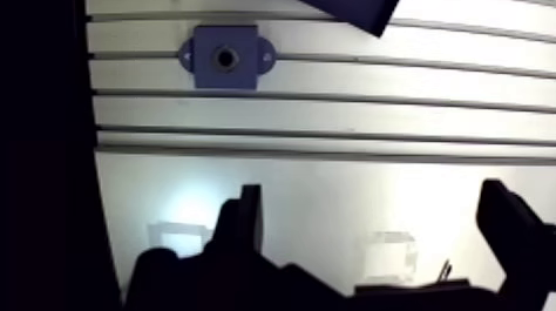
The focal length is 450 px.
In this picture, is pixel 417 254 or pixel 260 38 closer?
pixel 260 38

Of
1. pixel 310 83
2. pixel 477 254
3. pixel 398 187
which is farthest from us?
pixel 477 254

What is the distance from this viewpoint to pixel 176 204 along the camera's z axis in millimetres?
612

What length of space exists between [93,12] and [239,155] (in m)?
0.269

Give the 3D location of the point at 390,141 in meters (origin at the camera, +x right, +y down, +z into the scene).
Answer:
(0.146, -0.018, 0.578)

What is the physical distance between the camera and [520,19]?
1.650ft

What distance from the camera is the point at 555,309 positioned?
678mm

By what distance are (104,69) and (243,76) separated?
0.621 feet

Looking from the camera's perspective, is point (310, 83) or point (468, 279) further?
point (468, 279)

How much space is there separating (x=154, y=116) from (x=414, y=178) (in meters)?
0.355

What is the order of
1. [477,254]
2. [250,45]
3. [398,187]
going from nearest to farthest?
[250,45]
[398,187]
[477,254]

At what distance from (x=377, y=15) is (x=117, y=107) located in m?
0.352

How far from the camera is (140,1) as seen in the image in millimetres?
516

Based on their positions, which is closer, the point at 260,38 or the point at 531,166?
the point at 260,38

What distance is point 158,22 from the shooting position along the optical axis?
1.730ft

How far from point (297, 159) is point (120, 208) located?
0.869 feet

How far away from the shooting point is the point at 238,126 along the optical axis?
0.576 meters

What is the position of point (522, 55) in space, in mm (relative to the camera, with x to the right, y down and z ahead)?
(322, -130, 521)

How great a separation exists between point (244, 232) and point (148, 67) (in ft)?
1.529

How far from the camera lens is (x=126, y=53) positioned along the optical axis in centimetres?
54.9

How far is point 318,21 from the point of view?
521mm

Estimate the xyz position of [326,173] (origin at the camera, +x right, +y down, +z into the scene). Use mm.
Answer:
(63, 23, 586)

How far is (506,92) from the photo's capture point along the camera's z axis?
542 mm
